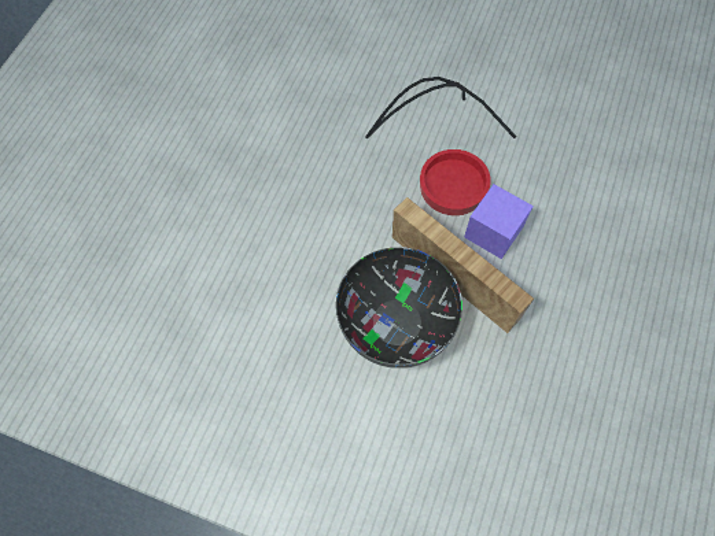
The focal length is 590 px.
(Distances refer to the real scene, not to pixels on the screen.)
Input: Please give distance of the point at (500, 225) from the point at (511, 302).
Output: About 8.7cm
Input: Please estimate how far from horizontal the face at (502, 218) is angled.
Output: About 0°
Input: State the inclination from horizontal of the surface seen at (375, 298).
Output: About 35°
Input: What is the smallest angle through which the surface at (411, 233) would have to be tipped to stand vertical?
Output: About 1°
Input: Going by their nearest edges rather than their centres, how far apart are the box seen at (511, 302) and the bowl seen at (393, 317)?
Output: About 0.9cm
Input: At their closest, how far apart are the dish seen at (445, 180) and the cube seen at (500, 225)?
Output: About 0.4cm
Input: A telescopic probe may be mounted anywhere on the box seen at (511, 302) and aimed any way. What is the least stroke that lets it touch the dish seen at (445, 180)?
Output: About 3.5cm
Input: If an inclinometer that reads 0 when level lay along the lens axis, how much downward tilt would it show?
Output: About 65°
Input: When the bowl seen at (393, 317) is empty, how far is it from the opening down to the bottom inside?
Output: About 5.0cm
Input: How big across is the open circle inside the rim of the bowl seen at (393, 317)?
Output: About 11.3cm
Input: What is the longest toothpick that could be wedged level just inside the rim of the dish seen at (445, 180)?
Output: About 6.6cm
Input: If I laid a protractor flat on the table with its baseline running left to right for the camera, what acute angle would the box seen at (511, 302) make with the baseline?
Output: About 44°
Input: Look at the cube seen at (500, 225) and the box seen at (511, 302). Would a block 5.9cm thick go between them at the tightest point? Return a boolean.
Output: False
